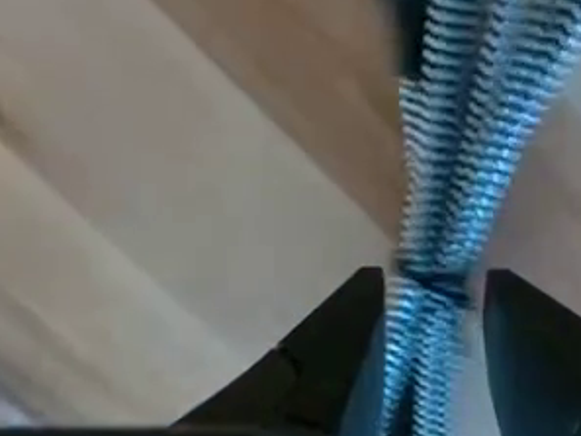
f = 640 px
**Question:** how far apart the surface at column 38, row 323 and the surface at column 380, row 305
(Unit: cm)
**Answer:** 9.2 cm.

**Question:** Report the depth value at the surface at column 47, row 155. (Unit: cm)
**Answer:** 13.7 cm.

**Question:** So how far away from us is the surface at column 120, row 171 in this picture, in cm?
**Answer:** 13.6 cm.

